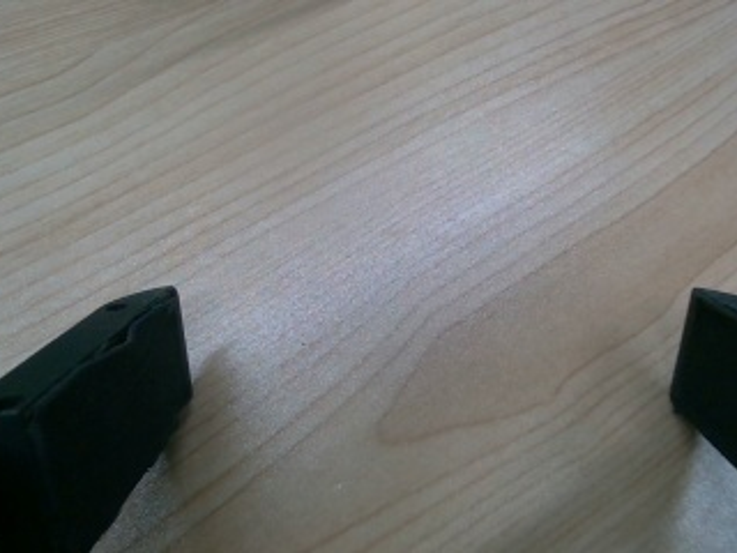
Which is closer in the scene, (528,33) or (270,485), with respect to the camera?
(270,485)

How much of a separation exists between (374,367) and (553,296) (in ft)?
0.134

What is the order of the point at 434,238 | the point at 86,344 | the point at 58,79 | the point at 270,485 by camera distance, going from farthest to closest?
the point at 58,79 → the point at 434,238 → the point at 270,485 → the point at 86,344

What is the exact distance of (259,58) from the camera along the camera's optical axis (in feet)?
0.447

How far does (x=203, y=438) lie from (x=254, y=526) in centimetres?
1.8

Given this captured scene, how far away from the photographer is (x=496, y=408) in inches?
3.72

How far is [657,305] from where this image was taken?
0.103 m

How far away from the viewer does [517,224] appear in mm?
112

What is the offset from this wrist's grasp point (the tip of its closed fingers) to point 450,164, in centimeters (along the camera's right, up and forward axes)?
(0.7, 3.3, 0.7)

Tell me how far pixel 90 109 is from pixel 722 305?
0.474ft

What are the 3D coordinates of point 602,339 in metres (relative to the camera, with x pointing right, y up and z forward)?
(0.048, -0.013, 0.100)

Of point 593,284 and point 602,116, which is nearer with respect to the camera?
point 593,284

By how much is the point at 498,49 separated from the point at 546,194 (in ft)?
0.161

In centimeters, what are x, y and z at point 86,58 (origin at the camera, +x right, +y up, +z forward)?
(-7.7, 6.0, 13.7)

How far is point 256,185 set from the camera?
11.8cm

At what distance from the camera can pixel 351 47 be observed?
13.8cm

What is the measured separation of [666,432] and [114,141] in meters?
0.138

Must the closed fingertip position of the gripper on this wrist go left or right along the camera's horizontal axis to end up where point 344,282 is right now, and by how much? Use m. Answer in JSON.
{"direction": "left", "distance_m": 0.018}

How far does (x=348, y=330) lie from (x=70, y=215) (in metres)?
0.070

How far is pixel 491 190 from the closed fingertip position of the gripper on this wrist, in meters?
0.031

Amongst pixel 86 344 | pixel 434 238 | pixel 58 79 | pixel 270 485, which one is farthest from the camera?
pixel 58 79

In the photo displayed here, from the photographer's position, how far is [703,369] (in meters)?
0.077

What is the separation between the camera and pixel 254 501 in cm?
8.8

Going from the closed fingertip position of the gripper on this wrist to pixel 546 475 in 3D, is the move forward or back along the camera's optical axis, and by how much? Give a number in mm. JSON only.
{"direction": "back", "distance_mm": 23}

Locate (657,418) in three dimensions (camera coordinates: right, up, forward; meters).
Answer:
(0.055, -0.027, 0.093)

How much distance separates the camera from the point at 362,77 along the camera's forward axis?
0.133 metres

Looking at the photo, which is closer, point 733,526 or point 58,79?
point 733,526
